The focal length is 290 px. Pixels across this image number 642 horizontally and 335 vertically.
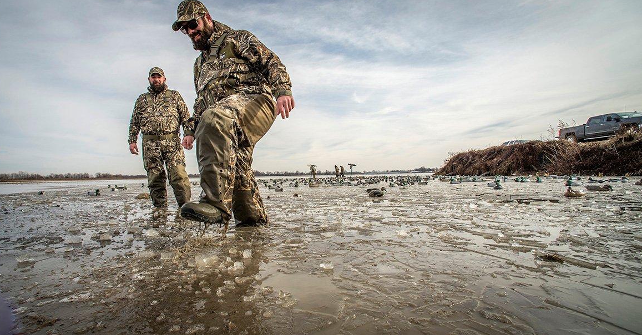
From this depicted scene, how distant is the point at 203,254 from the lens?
237cm

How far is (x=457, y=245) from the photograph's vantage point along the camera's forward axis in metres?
2.48

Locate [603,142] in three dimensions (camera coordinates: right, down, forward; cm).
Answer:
(1402, -122, 1443)

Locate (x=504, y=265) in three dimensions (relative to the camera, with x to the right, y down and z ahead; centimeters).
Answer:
(123, 66, 194)

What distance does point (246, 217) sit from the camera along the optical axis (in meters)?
3.71

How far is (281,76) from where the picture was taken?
345 cm

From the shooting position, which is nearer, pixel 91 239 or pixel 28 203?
pixel 91 239

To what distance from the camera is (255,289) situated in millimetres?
1638

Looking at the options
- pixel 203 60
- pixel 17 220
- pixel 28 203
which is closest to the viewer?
pixel 203 60

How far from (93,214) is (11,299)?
15.4ft

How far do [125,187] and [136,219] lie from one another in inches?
612

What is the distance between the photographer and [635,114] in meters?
17.5

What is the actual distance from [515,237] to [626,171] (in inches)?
597

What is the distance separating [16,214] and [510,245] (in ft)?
26.8

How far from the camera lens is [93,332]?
1.20 m

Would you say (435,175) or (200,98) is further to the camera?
(435,175)

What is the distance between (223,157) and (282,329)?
1974mm

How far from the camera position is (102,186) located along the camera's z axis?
2350 cm

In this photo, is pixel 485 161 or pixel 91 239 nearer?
pixel 91 239

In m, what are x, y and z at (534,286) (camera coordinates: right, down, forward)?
(1.17, 0.65, 1.58)

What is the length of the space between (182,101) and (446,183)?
11480 mm

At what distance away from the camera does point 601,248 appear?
2.22m

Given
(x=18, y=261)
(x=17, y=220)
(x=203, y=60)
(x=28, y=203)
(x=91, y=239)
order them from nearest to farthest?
1. (x=18, y=261)
2. (x=91, y=239)
3. (x=203, y=60)
4. (x=17, y=220)
5. (x=28, y=203)
